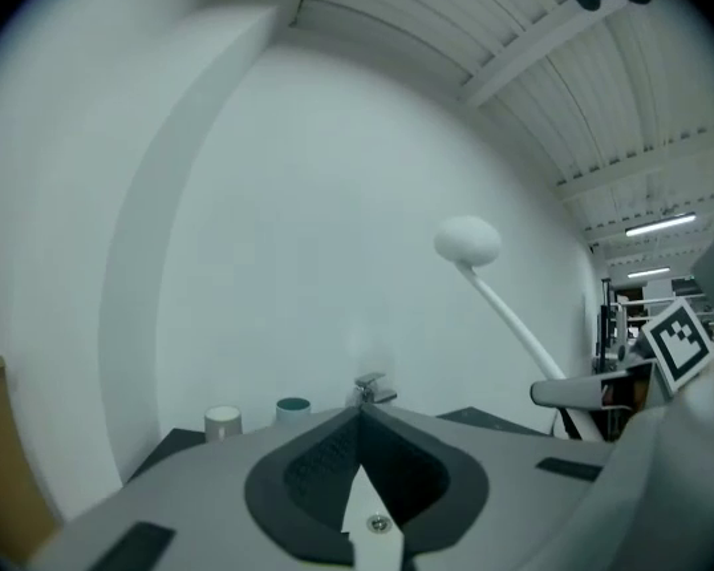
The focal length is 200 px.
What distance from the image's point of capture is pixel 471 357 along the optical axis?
0.78 m

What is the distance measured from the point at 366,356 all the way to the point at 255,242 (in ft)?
1.59

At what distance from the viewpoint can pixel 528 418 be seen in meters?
0.93

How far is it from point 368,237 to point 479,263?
1.462 feet

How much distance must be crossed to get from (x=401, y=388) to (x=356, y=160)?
868 mm

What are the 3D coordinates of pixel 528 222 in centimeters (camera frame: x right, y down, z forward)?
(133.8, -52.8, 125.9)

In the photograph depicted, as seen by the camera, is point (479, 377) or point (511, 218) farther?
point (511, 218)

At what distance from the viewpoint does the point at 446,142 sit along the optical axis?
0.99 meters

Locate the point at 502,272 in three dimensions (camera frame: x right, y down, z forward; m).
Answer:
(0.809, -0.085, 0.973)

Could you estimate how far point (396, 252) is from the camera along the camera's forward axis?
0.71 m

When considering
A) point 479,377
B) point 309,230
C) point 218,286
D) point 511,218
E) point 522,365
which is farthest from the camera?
point 511,218

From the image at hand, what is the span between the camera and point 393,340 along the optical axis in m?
0.65

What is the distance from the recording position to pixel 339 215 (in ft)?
2.15

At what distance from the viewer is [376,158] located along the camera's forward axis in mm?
759

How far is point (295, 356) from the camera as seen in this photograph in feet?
1.75

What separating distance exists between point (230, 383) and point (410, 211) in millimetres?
855

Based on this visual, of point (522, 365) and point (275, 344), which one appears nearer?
point (275, 344)

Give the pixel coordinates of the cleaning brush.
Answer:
(507,308)
